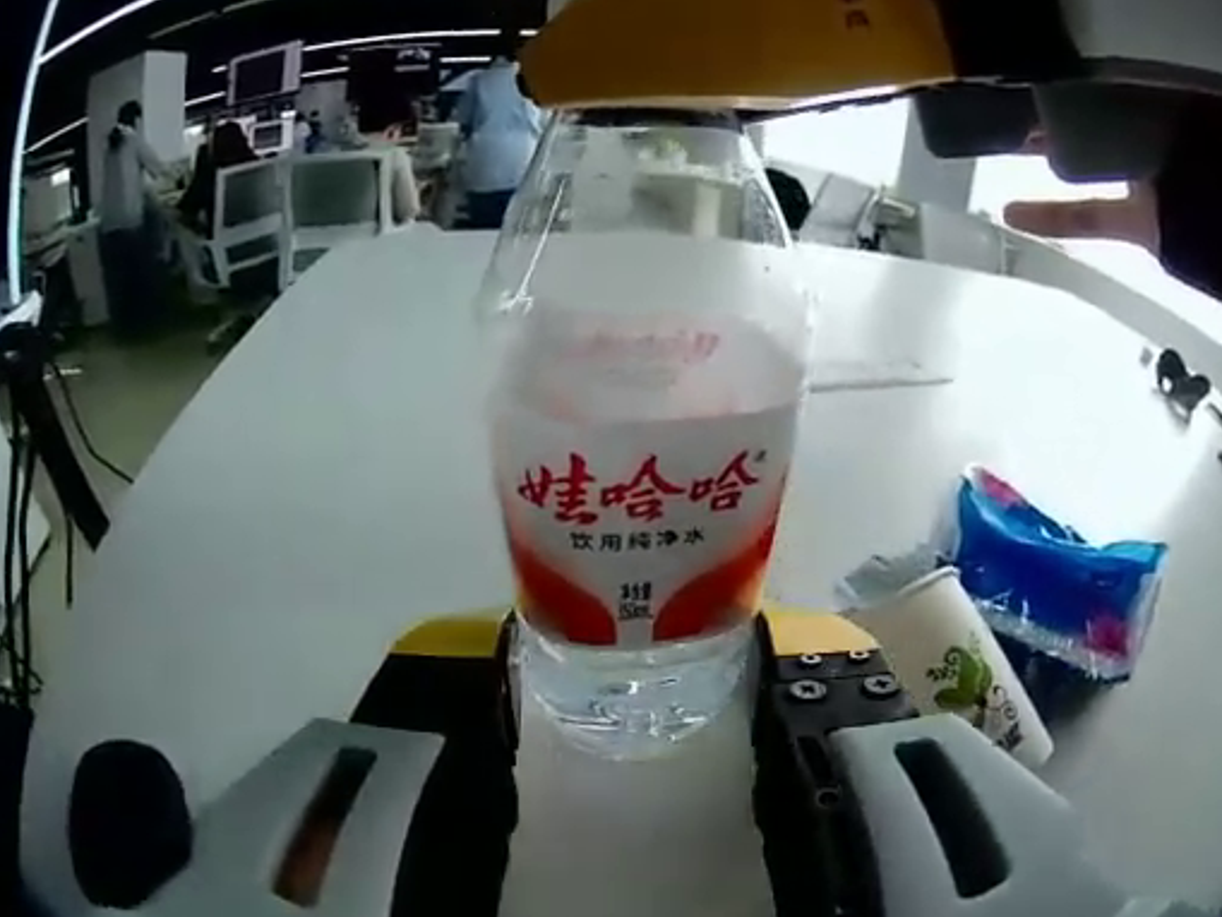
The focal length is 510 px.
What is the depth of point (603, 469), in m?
0.069
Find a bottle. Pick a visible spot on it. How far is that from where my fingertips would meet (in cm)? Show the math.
Where the fingertips would meet: pixel (605, 591), depth ≈ 12.4 cm
Bottle: pixel (642, 298), depth ≈ 6.4 cm
Forward = object depth − fingertip depth = 6.4 − 12.4 = -6.0 cm
Right of the fingertips ≈ 0.6 cm
Down from the fingertips ≈ -6.3 cm
Distance = √(forward² + right² + down²) = √((-6.0)² + 0.6² + (-6.3)²) = 8.7 cm
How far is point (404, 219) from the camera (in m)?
1.962
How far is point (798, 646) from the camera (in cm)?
8.4
